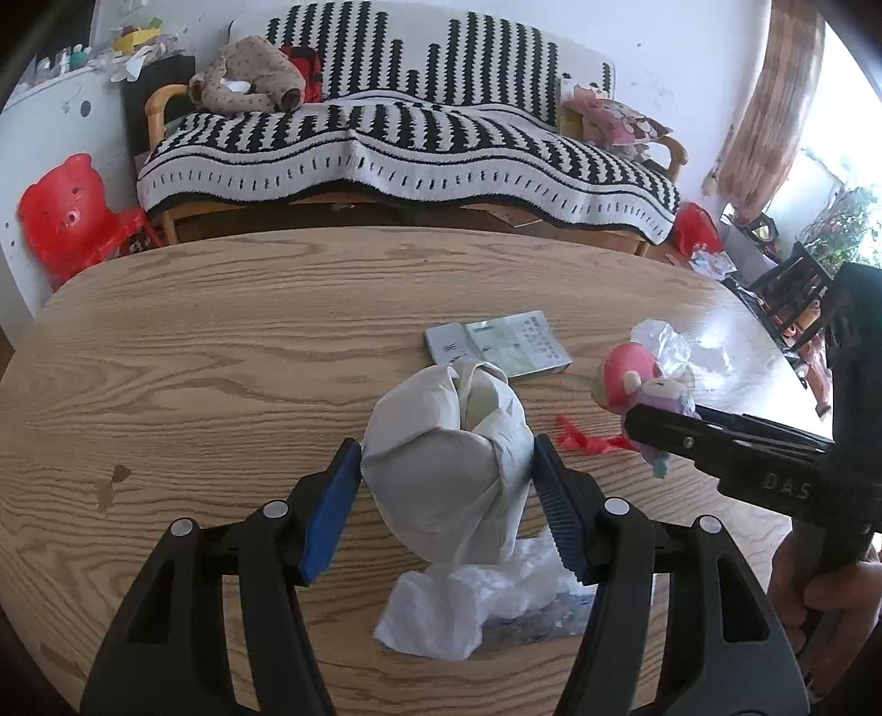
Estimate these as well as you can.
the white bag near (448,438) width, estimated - 5.1 cm.
